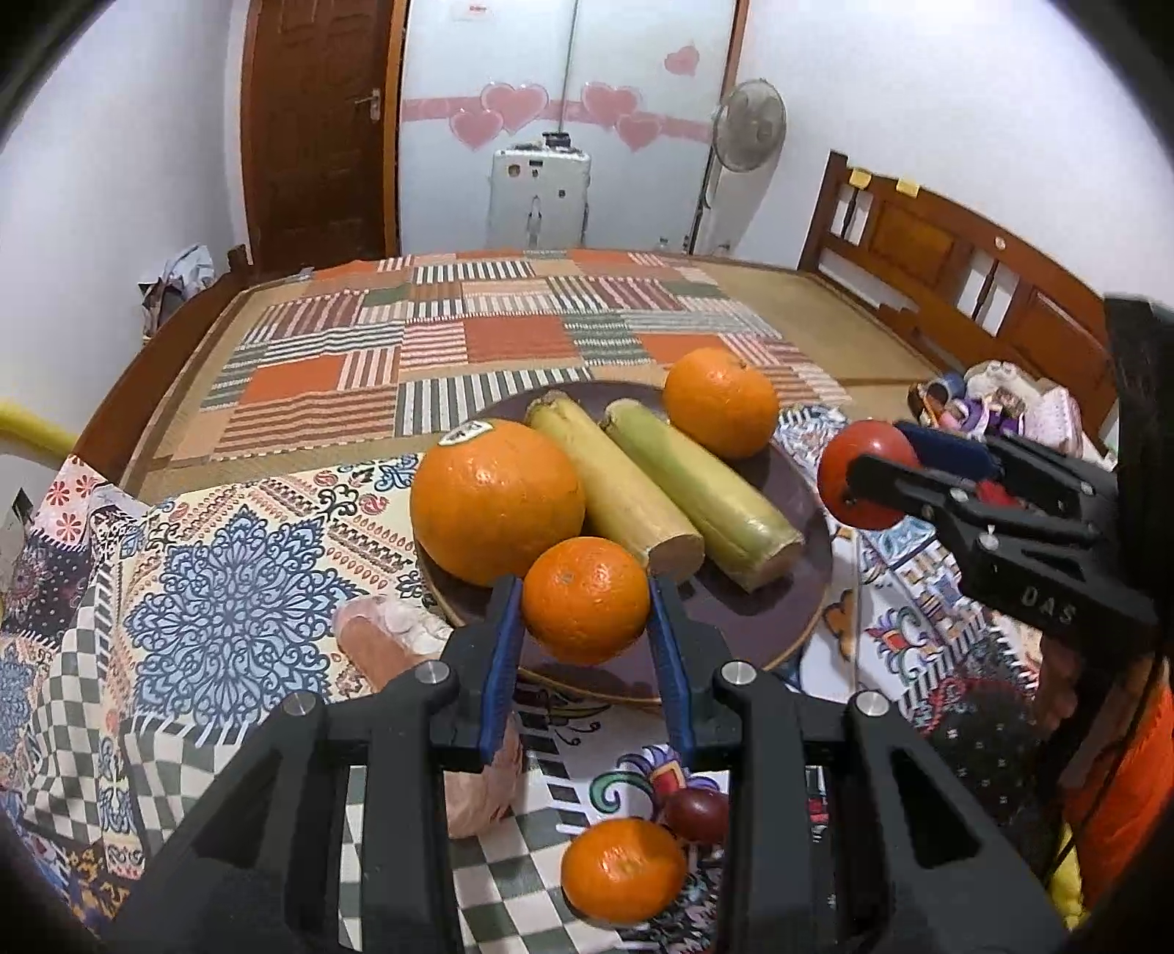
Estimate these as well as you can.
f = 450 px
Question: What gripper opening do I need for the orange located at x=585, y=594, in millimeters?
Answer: Approximately 31 mm

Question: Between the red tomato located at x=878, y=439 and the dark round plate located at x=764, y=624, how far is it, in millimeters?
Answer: Approximately 91 mm

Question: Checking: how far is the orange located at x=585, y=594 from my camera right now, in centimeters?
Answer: Approximately 10.3 cm

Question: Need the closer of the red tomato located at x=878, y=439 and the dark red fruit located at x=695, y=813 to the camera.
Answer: The dark red fruit

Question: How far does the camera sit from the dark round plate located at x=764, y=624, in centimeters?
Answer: Approximately 16.8 cm

